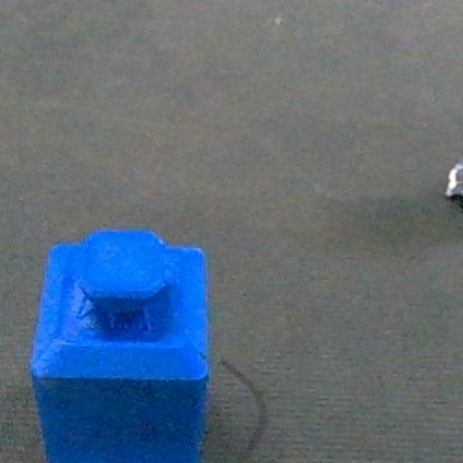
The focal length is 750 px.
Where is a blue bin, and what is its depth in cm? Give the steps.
Location: (119, 354)
Edge pixels: (32, 362), (208, 362)
Apparent size = 208 - 32 = 176 px
Actual size ~ 4.4 cm
Distance = focal length * actual size / apparent size = 750 * 4.4 / 176 = 18.8 cm
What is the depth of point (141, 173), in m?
0.344
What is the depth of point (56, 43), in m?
0.427
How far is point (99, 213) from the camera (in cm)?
32.4
